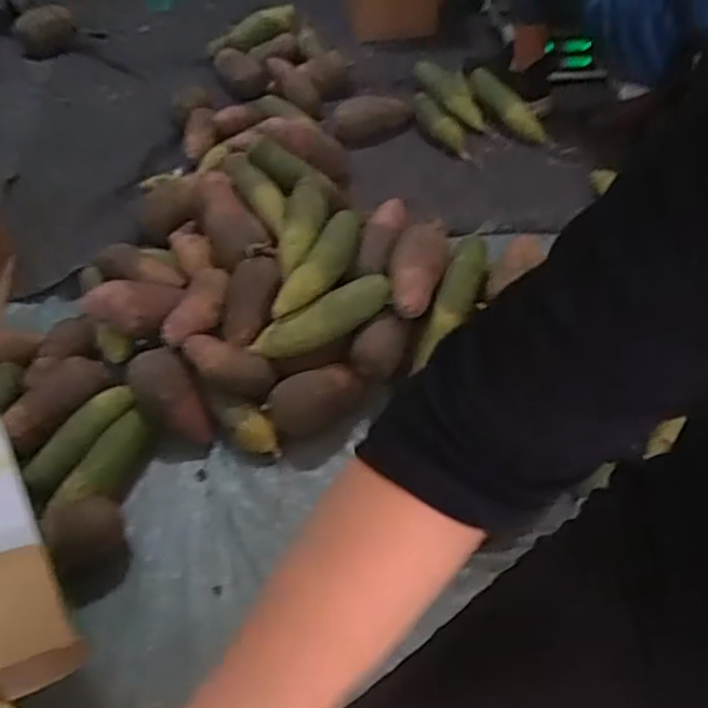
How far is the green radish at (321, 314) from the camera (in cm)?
83.6
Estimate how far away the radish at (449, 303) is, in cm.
86.7
